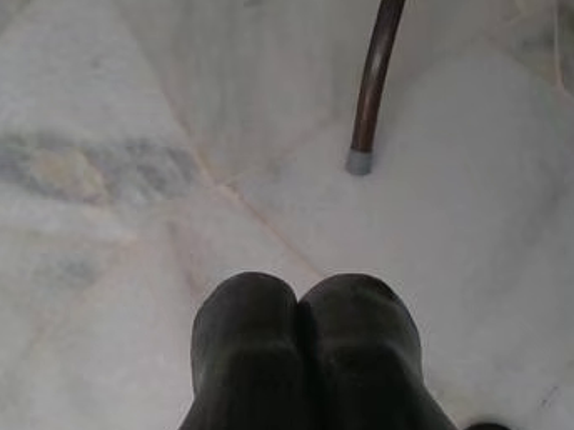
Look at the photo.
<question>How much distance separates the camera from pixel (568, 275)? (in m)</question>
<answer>about 0.636 m</answer>
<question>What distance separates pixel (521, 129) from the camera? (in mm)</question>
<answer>about 674 mm</answer>
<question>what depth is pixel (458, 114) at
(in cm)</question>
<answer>about 68.6 cm</answer>
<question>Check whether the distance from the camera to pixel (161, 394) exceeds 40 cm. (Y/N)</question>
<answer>Y</answer>
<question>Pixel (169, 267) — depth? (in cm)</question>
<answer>about 70.5 cm</answer>
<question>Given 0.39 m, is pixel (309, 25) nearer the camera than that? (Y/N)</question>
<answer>N</answer>
